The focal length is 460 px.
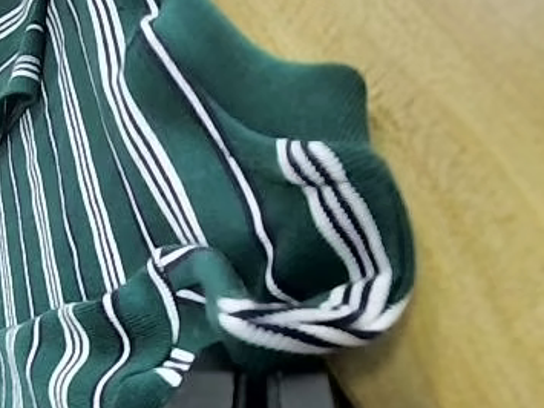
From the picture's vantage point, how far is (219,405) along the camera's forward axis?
6.4 centimetres

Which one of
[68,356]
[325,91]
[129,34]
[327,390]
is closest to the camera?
[327,390]

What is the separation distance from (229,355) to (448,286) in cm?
3.9

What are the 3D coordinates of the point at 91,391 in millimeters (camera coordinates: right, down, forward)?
(-47, 48, 112)

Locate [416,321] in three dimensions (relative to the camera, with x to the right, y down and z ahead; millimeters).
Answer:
(25, 20, 78)

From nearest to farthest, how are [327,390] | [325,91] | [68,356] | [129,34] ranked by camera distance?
[327,390]
[325,91]
[68,356]
[129,34]

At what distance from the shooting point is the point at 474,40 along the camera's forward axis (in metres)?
0.090

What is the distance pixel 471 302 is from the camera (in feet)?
0.249

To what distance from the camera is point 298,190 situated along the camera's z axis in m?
0.087

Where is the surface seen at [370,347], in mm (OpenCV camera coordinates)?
(17, 24, 78)

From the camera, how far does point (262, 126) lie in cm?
10.0

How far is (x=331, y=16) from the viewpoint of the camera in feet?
0.373

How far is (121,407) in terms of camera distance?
0.318 ft

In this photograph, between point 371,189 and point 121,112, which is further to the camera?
point 121,112

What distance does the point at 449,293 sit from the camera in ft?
0.257

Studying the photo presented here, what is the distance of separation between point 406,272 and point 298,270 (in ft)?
0.061

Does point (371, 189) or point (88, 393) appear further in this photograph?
point (88, 393)

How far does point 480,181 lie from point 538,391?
0.113 feet

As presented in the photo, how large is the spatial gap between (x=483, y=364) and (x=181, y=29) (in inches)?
3.92

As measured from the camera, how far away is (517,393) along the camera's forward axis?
0.068m

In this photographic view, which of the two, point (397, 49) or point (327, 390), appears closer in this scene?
point (327, 390)

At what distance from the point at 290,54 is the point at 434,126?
3.8 centimetres
